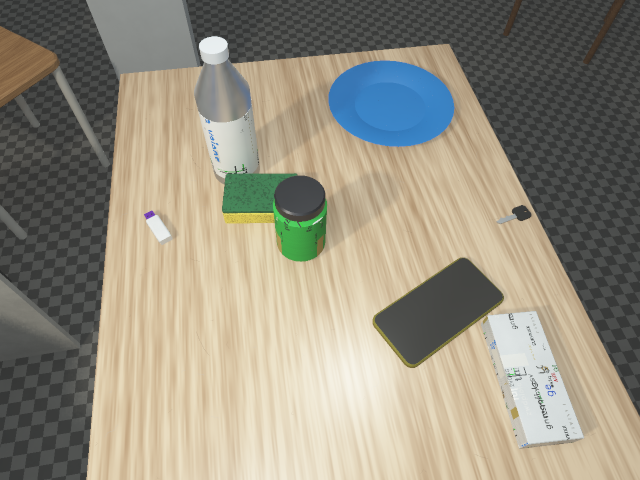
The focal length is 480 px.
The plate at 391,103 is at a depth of 2.5 feet.
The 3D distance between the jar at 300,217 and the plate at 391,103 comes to 1.1 feet.
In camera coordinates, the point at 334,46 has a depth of 7.2 feet.
